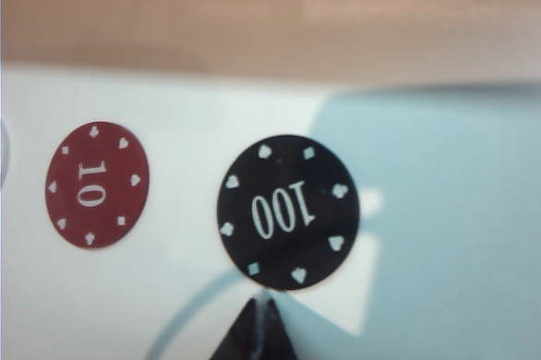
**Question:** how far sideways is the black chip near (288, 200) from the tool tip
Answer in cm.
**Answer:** 0.5 right

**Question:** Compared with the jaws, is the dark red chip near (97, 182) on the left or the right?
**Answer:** left

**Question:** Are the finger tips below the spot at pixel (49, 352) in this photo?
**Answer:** no

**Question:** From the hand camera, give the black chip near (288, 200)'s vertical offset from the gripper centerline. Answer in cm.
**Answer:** 1.0 up

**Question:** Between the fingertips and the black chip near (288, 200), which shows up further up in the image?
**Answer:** the black chip near (288, 200)

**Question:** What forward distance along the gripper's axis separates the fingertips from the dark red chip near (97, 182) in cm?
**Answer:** 4.1

